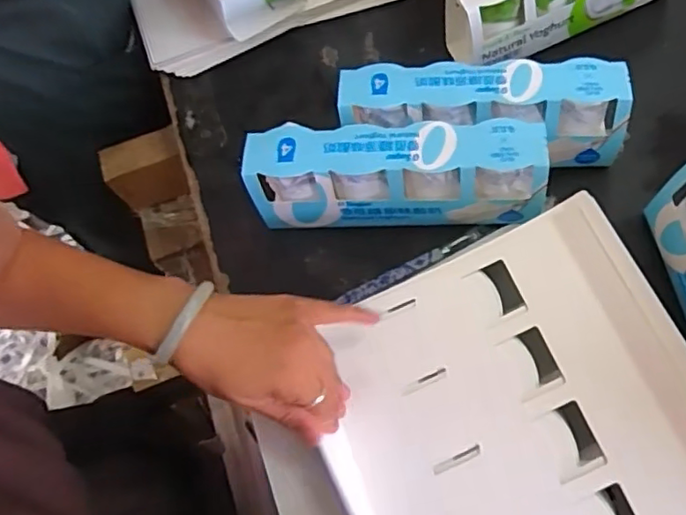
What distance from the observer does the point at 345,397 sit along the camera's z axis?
1.573 feet

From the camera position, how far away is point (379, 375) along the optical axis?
483 mm

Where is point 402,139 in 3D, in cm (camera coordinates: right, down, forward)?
(5.6, -10.5, 51.9)

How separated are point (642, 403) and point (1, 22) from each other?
2.152 feet

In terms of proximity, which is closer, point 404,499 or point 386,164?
point 404,499

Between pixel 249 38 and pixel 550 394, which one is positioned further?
pixel 249 38

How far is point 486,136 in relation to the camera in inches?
19.93

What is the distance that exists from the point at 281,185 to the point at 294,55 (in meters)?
0.237

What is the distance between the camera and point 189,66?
0.708 meters

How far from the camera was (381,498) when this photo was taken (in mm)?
450

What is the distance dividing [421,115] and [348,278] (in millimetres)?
172

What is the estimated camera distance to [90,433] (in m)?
0.535

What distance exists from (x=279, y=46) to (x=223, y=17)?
6.9 cm

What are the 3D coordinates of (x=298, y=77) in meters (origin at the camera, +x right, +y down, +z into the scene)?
(-0.047, -0.211, 0.699)

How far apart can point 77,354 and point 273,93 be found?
0.820 meters

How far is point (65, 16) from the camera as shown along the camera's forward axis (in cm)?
63.4

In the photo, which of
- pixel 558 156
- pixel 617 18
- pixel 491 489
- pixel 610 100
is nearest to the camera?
pixel 491 489

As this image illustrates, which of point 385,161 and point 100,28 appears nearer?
point 385,161

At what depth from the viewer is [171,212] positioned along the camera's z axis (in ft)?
2.647

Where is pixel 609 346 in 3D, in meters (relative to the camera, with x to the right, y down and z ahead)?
(0.212, 0.070, 0.441)

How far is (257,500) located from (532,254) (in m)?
0.362

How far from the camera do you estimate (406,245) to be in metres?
0.584

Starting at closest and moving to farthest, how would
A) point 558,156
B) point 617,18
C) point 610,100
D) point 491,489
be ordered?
point 491,489
point 610,100
point 558,156
point 617,18
